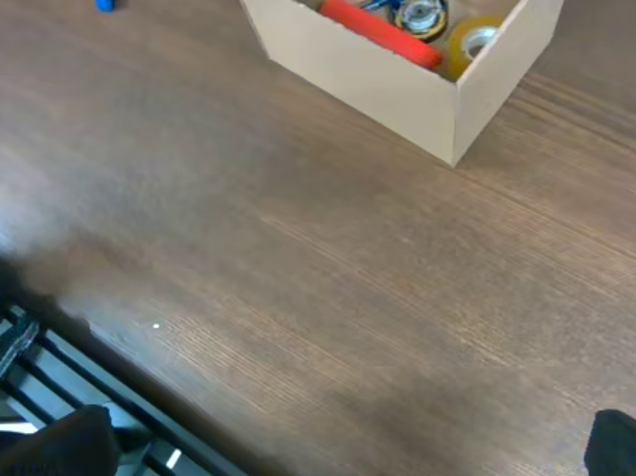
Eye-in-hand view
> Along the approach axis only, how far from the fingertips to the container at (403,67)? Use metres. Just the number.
0.242
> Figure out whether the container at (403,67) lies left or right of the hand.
right
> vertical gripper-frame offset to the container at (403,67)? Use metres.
0.047 up
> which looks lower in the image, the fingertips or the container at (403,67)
the fingertips
